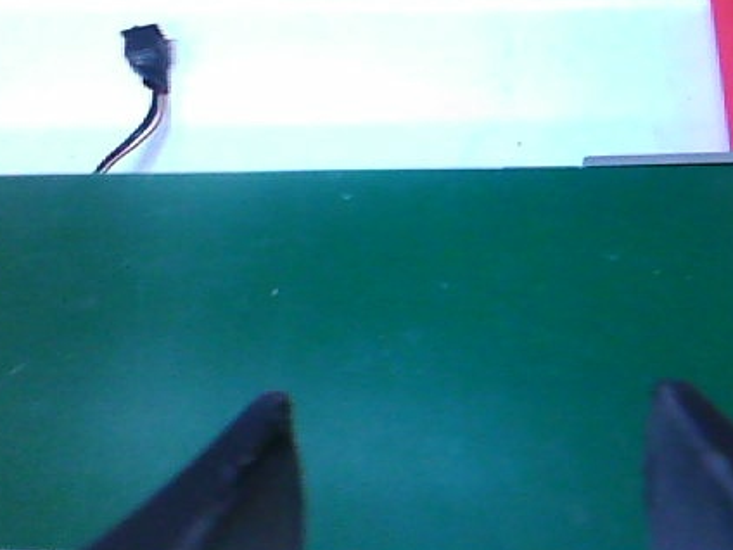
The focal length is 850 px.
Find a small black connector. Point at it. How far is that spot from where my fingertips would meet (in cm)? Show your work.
Where the fingertips would meet: at (488, 452), depth ≈ 11.7 cm
Small black connector: at (147, 52), depth ≈ 44.9 cm
Forward = object depth − fingertip depth = 44.9 − 11.7 = 33.2 cm
Right of the fingertips ≈ -17.0 cm
Down from the fingertips ≈ -11.9 cm
Total distance = √(forward² + right² + down²) = √(33.2² + (-17.0)² + (-11.9)²) = 39.2 cm
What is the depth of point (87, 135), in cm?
44.3
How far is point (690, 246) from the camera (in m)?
0.31
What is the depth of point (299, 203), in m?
0.33
